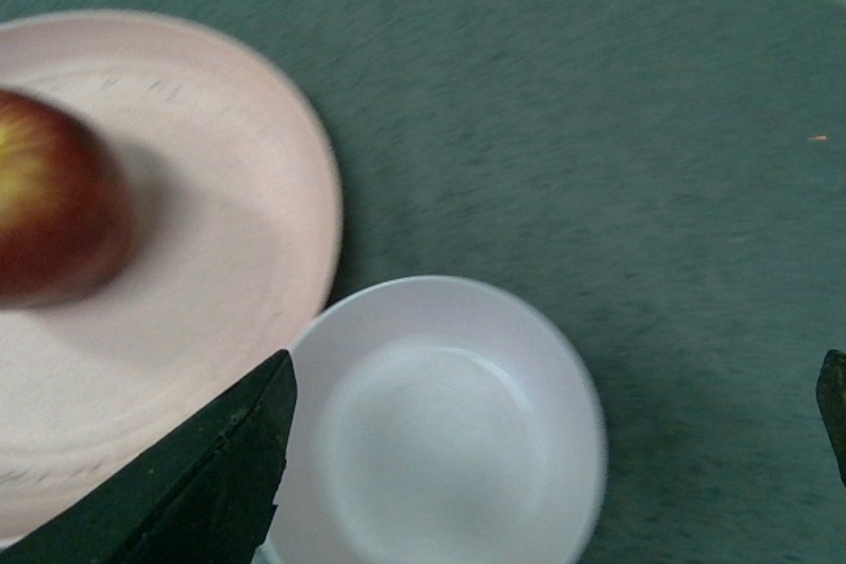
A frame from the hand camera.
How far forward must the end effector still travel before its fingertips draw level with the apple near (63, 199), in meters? 0.114 meters from the fingertips.
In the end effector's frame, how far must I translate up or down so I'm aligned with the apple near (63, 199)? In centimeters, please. You'd move 2.9 centimeters down.
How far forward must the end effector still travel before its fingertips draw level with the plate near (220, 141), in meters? 0.207 meters from the fingertips.
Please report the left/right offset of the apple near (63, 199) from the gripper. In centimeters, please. That's 15.7 centimeters left.
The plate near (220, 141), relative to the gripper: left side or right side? I'd say left.
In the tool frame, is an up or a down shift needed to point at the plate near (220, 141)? It's down.
